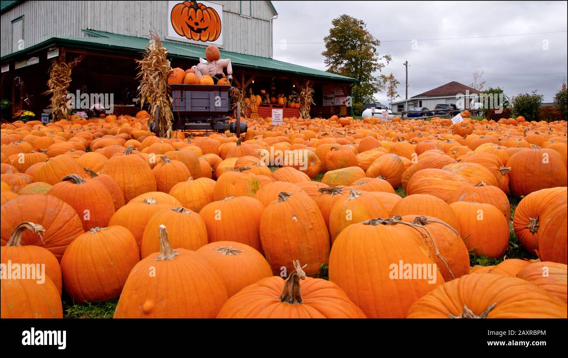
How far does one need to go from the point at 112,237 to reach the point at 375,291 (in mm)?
1569

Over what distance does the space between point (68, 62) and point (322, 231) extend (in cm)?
1253

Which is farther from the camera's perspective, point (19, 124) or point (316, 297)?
point (19, 124)

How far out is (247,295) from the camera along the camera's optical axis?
5.20 ft

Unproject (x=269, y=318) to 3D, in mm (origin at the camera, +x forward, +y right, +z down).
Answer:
(1380, -52, 509)

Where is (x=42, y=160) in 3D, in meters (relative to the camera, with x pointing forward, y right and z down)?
(4.39, -2.81, -0.22)

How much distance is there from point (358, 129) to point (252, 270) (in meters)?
8.19

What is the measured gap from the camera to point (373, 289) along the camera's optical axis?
172cm

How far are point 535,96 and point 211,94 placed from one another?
1357 cm

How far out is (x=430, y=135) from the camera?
7.86 metres

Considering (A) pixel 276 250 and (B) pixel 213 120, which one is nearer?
(A) pixel 276 250

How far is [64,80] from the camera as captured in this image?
10898 millimetres

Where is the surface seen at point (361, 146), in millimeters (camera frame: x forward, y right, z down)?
(6305, 1304, -544)

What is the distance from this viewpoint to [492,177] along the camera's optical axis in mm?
3578

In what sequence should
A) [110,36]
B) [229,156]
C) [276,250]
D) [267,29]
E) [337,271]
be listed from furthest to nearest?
[267,29] → [110,36] → [229,156] → [276,250] → [337,271]

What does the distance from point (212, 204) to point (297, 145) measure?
3529 millimetres

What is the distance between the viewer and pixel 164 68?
26.1 ft

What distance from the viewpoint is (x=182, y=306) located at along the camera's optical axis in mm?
1631

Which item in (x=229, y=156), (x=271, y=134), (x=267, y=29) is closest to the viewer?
(x=229, y=156)

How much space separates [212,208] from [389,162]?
2.43 m

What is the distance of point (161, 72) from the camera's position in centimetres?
793

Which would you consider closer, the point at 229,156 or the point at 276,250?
the point at 276,250

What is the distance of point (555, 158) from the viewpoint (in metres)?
3.45
